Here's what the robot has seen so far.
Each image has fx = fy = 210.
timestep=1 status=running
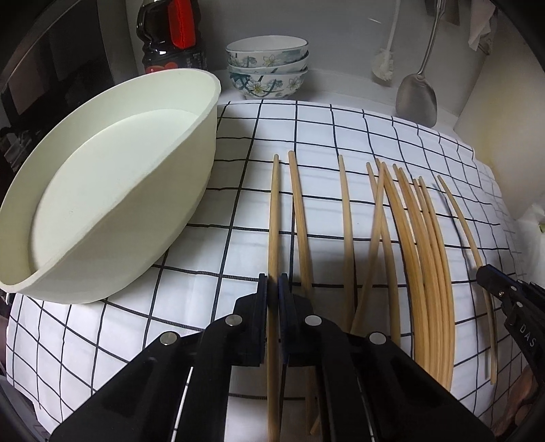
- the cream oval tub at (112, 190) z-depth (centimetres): 15
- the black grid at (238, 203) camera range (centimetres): 17
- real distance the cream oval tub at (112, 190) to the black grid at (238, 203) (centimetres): 12
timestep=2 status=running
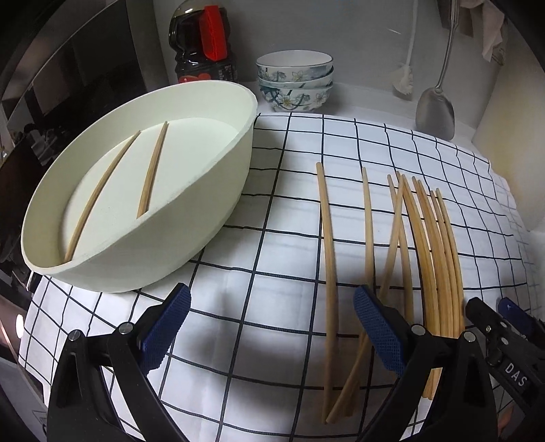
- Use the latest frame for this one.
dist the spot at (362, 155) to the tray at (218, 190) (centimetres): 19
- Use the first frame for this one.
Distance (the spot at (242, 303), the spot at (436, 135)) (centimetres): 36
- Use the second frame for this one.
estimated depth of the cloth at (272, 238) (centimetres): 17
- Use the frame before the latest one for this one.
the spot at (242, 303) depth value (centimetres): 9
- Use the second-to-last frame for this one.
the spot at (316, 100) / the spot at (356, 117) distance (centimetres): 10
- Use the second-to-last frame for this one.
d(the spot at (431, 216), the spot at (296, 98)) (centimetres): 27
